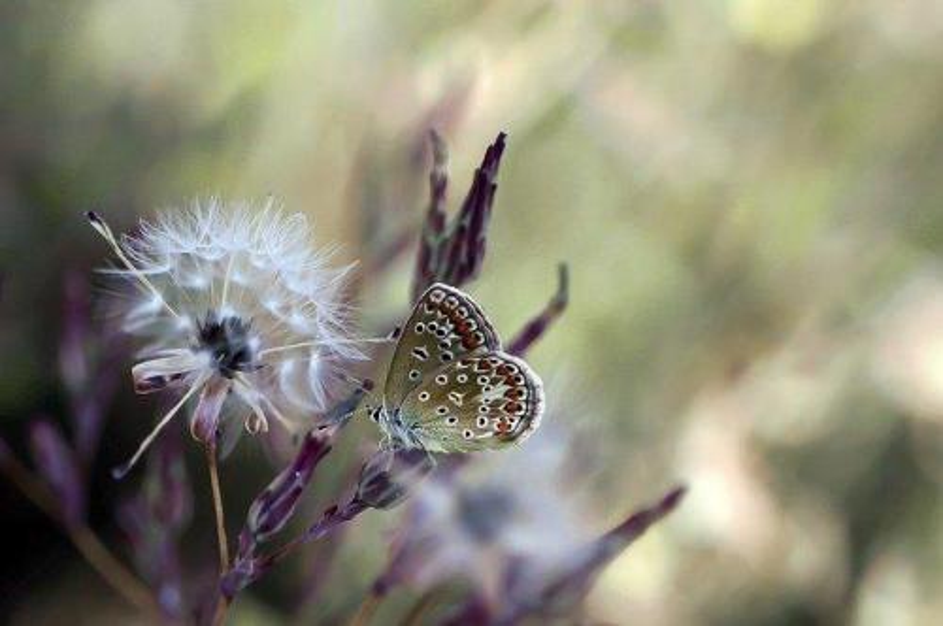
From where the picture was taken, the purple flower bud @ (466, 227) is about 6.5 inches away.
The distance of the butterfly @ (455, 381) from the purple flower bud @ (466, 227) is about 0.6 inches.
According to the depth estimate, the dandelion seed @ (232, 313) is 6.7 inches from the camera.
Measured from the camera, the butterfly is 6.7 inches away.
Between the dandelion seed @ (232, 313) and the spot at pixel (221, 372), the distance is 0.3 inches.
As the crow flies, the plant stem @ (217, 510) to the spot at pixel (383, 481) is 0.6 inches.
